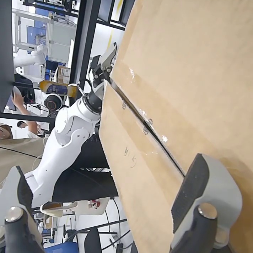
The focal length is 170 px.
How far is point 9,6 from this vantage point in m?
0.743

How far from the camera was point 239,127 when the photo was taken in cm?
10.0

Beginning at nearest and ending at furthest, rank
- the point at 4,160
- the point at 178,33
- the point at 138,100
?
the point at 178,33
the point at 138,100
the point at 4,160

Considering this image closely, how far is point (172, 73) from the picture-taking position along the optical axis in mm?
158

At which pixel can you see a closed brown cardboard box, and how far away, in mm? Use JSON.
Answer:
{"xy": [229, 86], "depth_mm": 109}

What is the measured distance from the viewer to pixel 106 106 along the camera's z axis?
0.297 meters

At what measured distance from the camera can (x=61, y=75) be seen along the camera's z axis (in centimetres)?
183.1

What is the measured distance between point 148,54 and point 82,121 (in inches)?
12.52

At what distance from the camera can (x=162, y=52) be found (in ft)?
0.571

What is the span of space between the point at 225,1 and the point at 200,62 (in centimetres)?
3.9

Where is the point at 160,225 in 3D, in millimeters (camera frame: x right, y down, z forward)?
(31, 91, 148)

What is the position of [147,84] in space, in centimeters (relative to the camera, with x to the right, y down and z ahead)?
(2.1, -4.3, 19.2)

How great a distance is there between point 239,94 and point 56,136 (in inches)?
18.40

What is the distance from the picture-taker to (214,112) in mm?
117

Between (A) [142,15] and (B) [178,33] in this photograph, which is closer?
(B) [178,33]

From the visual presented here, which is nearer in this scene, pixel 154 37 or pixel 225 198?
pixel 225 198

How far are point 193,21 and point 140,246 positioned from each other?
0.709 ft

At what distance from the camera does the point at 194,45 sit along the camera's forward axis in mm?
138
